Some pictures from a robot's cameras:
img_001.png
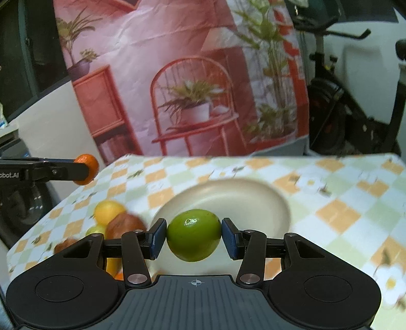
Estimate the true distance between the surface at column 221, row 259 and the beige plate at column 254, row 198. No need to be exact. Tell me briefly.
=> Close to 4 inches.
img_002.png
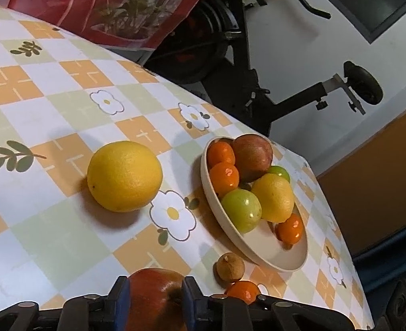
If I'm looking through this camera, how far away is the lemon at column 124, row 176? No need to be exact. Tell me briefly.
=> Close to 8 inches.
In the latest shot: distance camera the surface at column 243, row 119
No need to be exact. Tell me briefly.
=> About 53 inches from the camera.
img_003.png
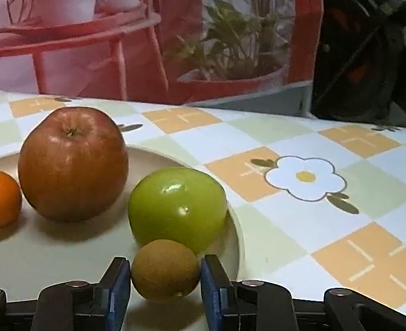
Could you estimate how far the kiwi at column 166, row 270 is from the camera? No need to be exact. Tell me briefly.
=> Around 6 inches.
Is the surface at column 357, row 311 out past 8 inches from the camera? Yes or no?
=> No
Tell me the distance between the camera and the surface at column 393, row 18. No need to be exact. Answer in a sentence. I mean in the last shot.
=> It's 38 inches away.
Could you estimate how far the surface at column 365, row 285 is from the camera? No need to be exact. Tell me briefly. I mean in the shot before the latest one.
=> Around 34 inches.
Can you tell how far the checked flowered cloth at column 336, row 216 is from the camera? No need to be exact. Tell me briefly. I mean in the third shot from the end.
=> 8 inches.
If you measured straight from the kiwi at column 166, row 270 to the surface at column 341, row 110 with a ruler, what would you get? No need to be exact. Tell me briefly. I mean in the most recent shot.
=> Roughly 48 inches in a straight line.
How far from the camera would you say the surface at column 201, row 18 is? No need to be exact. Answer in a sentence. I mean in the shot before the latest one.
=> It's 50 inches away.
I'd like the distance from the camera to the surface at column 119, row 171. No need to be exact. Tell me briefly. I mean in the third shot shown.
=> Close to 8 inches.
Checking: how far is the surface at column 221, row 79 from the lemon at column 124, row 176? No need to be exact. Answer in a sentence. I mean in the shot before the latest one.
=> It comes to 48 inches.
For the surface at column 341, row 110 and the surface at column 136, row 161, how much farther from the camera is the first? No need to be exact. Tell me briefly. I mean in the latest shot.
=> Roughly 40 inches farther from the camera.
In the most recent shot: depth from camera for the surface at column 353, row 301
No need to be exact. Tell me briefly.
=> Around 3 inches.
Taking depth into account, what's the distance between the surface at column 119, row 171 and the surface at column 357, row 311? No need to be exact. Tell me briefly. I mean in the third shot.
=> Roughly 6 inches.
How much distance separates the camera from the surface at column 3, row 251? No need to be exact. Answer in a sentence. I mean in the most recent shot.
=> It's about 8 inches away.
